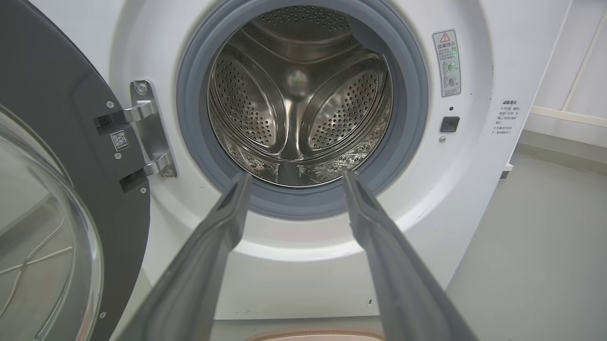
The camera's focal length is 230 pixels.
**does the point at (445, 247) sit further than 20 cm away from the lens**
yes

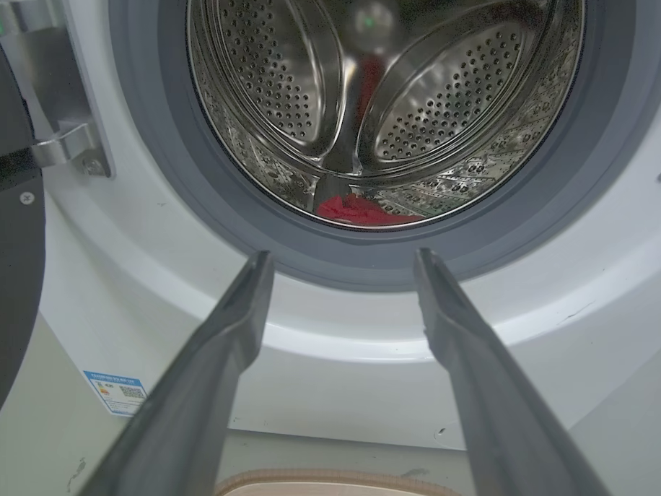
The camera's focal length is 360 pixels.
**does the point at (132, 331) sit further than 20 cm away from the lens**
yes

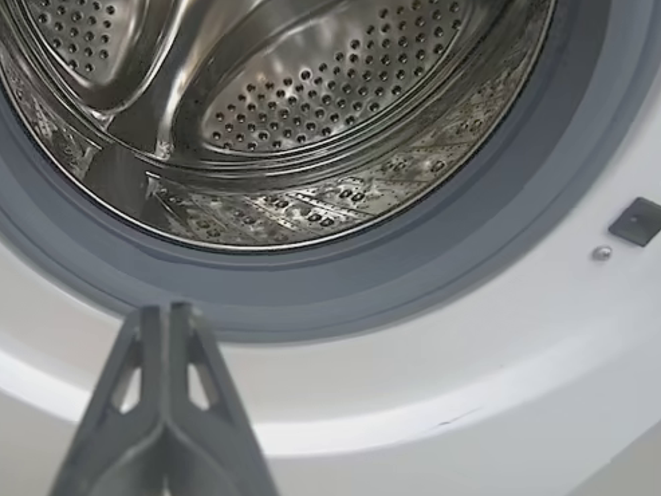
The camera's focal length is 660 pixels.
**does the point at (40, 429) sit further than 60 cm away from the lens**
no

